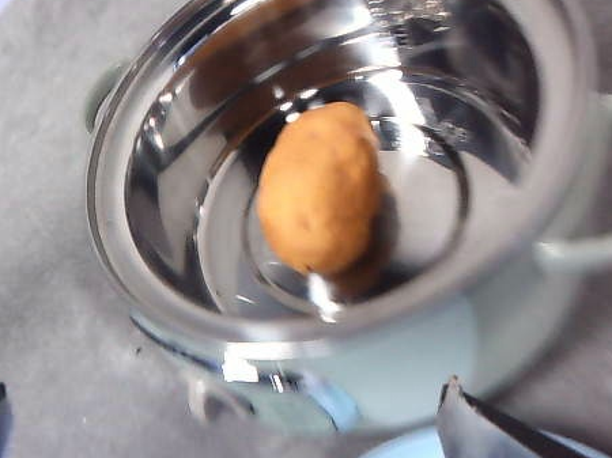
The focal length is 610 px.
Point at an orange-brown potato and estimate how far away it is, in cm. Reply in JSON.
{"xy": [320, 188], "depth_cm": 30.5}
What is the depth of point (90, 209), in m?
0.319
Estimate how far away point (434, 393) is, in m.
0.277
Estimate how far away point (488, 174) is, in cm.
32.8
